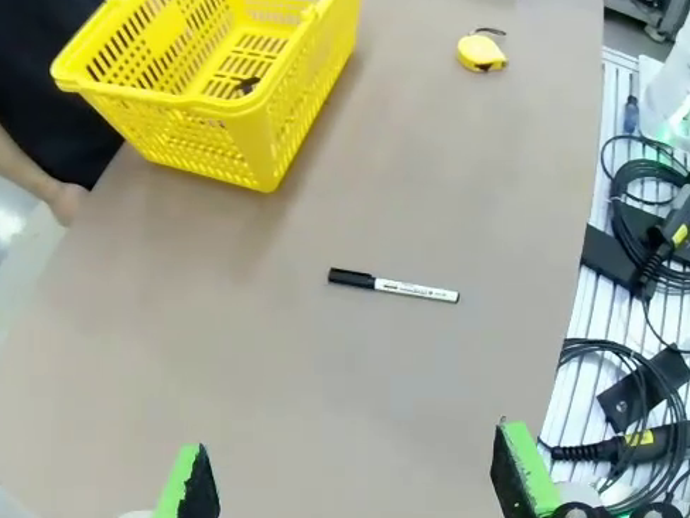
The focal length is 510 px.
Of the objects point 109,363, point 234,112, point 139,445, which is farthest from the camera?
point 109,363

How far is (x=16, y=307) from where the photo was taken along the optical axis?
5.082 ft

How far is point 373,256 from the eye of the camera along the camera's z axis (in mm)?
550

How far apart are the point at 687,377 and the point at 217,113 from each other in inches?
26.39

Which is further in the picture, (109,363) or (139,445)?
(109,363)

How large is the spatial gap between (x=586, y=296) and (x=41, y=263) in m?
1.722

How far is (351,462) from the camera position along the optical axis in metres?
0.455

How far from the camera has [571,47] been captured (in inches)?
27.28

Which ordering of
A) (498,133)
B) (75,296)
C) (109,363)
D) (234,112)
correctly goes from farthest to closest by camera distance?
1. (498,133)
2. (75,296)
3. (109,363)
4. (234,112)

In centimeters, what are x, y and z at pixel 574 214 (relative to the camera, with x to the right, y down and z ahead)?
(27.0, -5.5, 56.1)

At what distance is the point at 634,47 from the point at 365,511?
2.374 metres

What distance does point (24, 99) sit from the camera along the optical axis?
0.642 m

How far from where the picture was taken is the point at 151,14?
21.91 inches

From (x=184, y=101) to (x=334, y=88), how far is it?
0.965 feet

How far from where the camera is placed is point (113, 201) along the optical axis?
23.83 inches

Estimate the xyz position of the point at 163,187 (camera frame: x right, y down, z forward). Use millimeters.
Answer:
(-226, -91, 609)

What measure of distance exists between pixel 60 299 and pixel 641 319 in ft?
2.541

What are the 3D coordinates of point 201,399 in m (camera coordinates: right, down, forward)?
(-0.144, 0.141, 0.489)

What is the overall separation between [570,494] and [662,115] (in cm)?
91.0

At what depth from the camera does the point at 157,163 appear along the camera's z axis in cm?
61.3

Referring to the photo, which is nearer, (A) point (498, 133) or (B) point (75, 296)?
(B) point (75, 296)

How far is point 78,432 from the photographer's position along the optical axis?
47.8cm
